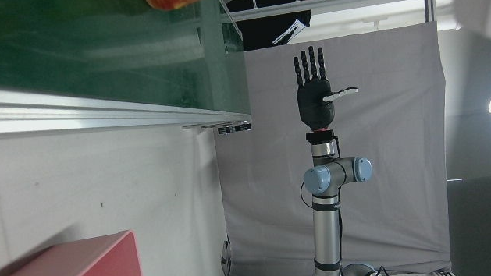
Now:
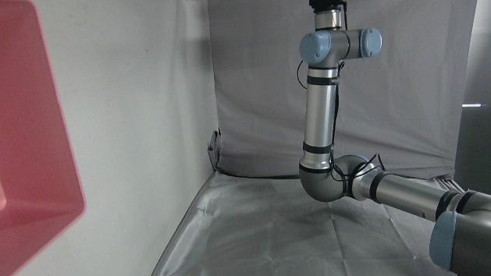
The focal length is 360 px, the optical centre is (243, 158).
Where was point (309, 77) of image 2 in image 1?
[314, 203]
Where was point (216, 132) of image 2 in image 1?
[226, 241]
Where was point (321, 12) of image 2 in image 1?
[316, 144]
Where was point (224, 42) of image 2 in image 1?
[229, 160]
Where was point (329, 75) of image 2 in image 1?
[332, 202]
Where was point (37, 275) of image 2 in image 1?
out of view
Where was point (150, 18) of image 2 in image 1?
[176, 166]
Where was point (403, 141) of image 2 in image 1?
[400, 239]
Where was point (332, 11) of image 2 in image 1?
[326, 143]
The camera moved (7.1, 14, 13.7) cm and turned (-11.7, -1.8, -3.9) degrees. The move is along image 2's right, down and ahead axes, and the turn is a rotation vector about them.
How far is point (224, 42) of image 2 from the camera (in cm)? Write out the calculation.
In image 1: (229, 160)
Lens distortion: small
Corrected for the turn = (229, 160) rotated by (11.7, 1.8, 3.9) degrees = (243, 85)
Shift in y = 85 - 42 = 43 px
Pixels from centre = 85 - 158 = -73 px
Depth = (focal length · move down - pixels from centre · move ahead) / shift = (360 · 14 - (-73) · 13.7) / 43 = (5040 - (-1000.1)) / 43 = 6040.1 / 43 = 140.5 cm
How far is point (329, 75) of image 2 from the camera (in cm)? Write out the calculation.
In image 1: (332, 202)
Lens distortion: small
Corrected for the turn = (332, 202) rotated by (11.7, 1.8, 3.9) degrees = (343, 135)
Shift in y = 135 - 75 = 60 px
Pixels from centre = 135 - 158 = -23 px
Depth = (focal length · move down - pixels from centre · move ahead) / shift = (360 · 14 - (-23) · 13.7) / 60 = (5040 - (-315.1)) / 60 = 5355.1 / 60 = 89.3 cm
